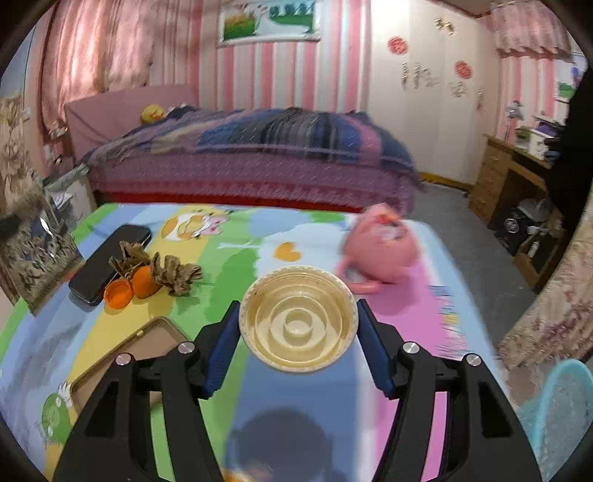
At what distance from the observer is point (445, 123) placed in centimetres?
174.6

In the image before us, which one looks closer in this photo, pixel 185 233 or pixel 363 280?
pixel 363 280

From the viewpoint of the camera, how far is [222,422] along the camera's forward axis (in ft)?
0.411

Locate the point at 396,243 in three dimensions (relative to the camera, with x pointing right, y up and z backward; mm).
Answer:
(99, 0, -214)

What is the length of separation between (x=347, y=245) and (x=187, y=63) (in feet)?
11.430

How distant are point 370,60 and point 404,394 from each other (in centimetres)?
241.7

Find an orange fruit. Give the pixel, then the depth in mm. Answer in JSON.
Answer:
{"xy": [145, 282], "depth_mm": 212}

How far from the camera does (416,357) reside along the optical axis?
0.065 meters

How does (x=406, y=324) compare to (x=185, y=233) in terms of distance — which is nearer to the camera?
(x=406, y=324)

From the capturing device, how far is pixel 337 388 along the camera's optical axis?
15.4 centimetres

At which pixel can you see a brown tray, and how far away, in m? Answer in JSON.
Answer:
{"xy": [137, 349], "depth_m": 0.162}

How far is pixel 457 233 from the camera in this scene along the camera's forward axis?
4.295 ft

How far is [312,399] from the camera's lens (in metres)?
0.147

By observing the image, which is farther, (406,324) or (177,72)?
(177,72)

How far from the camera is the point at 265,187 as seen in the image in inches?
39.52

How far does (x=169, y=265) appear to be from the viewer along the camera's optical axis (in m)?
0.218

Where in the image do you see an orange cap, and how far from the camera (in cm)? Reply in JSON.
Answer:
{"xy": [119, 295], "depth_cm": 20.7}

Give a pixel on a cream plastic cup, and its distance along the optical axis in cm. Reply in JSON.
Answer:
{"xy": [298, 319], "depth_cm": 12.1}

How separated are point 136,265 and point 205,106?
3.176m

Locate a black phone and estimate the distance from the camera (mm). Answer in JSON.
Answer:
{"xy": [104, 258], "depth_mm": 238}

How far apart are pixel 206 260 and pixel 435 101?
2.492 metres

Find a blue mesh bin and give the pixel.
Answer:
[560,415]

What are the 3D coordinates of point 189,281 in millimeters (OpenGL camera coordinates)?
(-111, -39, -214)
